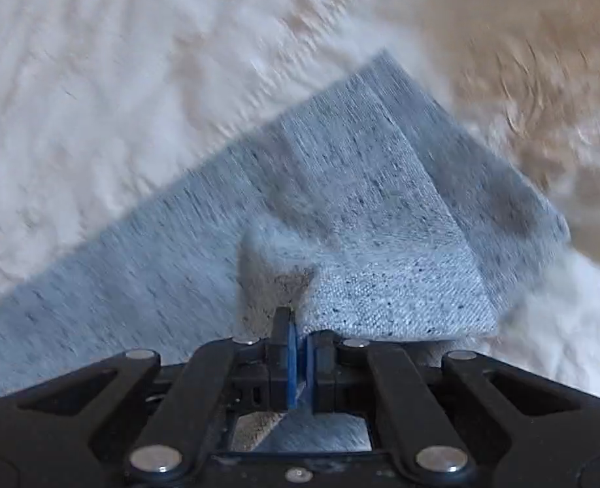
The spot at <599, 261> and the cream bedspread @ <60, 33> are 16.4 inches apart.
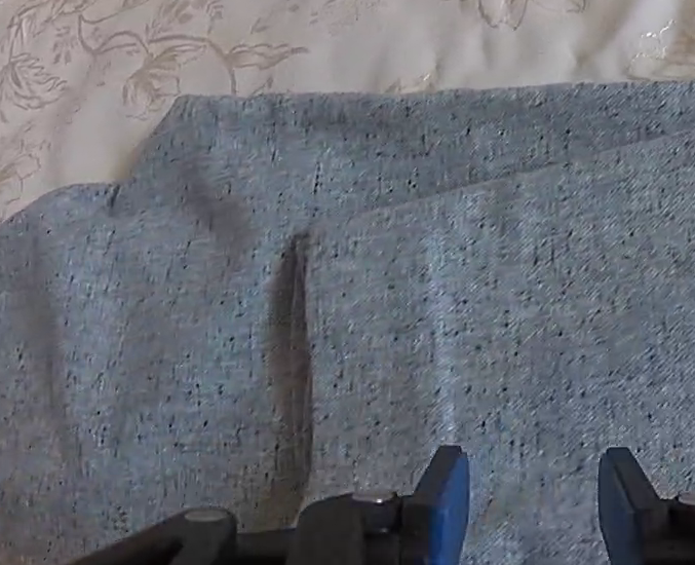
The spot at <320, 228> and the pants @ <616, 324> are 4.5 inches apart.
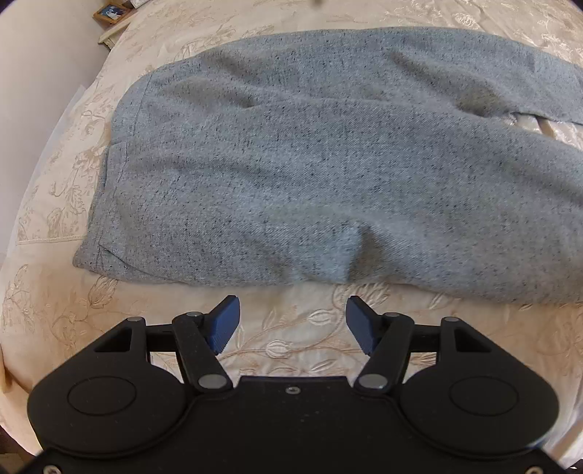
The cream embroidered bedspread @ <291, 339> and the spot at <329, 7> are 19.0 inches apart.
